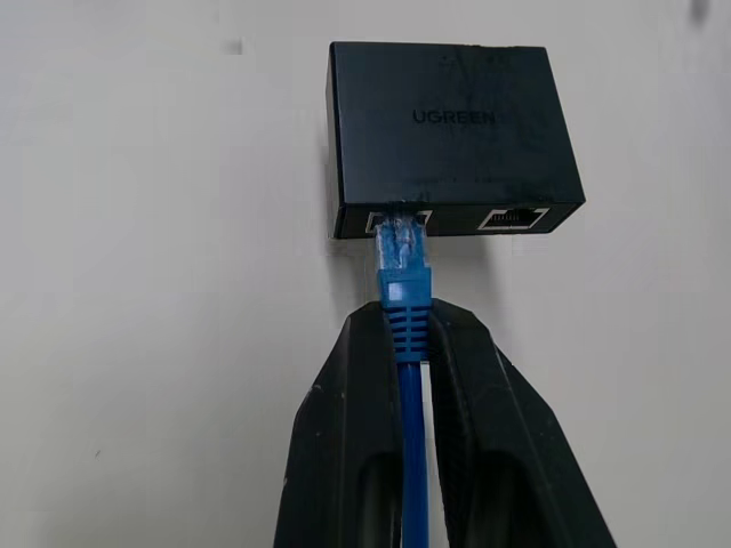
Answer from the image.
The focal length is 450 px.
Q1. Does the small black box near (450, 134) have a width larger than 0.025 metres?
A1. Yes.

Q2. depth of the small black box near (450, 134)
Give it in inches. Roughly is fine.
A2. 4 inches.

